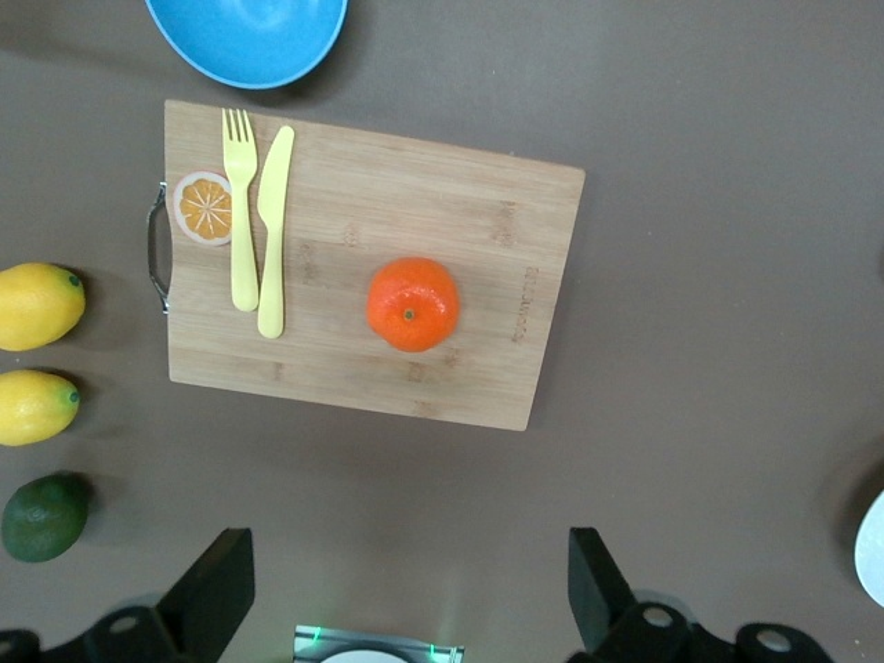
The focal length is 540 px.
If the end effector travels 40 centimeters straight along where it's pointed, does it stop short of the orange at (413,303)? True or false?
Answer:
false
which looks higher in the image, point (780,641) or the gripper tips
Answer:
the gripper tips
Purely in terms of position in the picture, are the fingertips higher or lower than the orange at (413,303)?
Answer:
lower
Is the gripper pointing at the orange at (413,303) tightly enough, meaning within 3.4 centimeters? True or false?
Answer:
false
